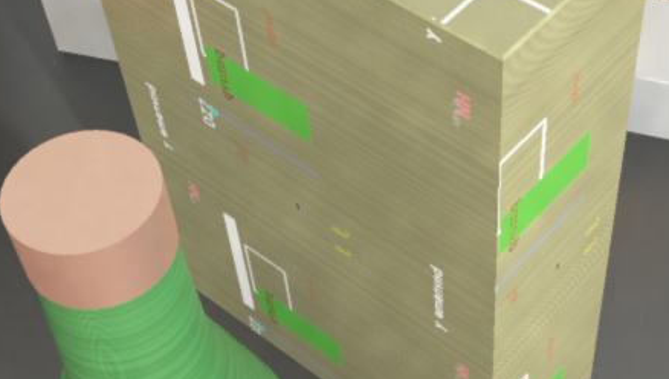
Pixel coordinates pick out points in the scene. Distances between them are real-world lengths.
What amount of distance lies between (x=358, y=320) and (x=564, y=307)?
68 mm

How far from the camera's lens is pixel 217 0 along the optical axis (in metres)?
0.358

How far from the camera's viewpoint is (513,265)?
353 millimetres

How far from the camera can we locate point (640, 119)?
0.543 m

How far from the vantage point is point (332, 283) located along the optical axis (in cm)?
42.3

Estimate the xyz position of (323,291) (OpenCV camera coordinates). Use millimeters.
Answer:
(-4, 34, 431)

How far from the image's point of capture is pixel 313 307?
44.6 cm

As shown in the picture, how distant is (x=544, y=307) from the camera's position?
1.282 ft

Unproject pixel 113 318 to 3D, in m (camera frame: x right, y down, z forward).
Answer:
(-0.042, 0.025, 0.251)

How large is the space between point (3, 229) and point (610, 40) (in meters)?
0.302

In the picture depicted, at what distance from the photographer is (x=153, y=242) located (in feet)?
0.799

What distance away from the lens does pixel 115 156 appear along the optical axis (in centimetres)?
24.9

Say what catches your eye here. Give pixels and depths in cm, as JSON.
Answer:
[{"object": "box", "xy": [390, 129], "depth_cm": 33.7}]
